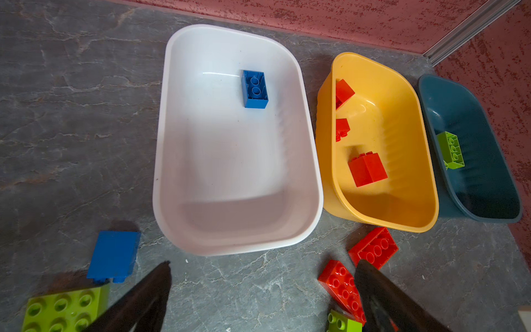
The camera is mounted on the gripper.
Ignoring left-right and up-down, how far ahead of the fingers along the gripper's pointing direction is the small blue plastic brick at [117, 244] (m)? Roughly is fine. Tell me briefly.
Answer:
0.07 m.
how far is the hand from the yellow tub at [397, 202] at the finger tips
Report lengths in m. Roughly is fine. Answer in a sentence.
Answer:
That's about 0.29 m.
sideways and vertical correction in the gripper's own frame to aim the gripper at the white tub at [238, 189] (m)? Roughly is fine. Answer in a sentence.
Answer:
The alignment correction needed for the white tub at [238, 189] in the gripper's frame is 0.03 m to the left and 0.05 m down.
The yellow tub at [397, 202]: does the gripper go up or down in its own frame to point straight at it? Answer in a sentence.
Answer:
For pointing at the yellow tub at [397, 202], the required vertical shift in gripper coordinates is down.
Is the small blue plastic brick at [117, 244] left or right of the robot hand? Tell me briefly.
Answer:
Left.
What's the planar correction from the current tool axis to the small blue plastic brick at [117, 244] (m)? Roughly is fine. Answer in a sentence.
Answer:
Move 0.14 m to the left and 0.06 m down.
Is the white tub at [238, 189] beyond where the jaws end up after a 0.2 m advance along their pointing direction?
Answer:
No
